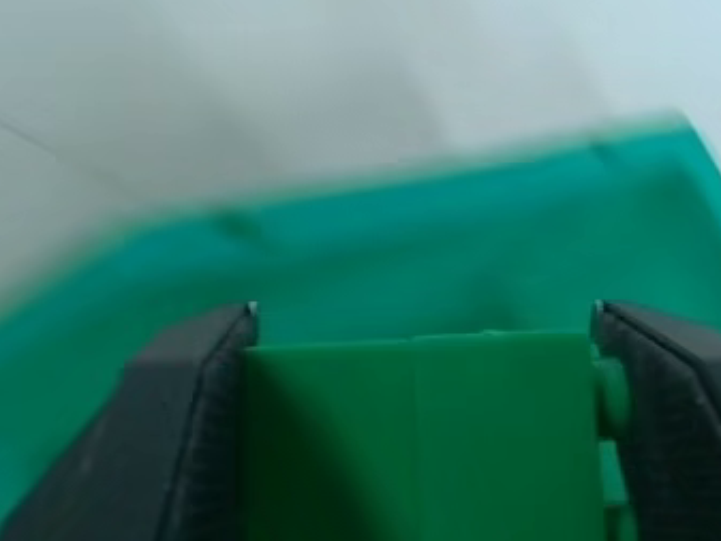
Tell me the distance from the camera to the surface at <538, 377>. Approximately 8.9 centimetres
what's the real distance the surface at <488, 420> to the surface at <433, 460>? Approximately 0.7 centimetres
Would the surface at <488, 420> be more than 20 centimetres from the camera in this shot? No
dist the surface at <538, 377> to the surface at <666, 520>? Approximately 1.9 centimetres
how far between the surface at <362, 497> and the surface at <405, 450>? Approximately 0.7 centimetres
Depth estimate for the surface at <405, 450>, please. Approximately 8.8 centimetres
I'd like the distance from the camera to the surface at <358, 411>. Approximately 8.9 centimetres
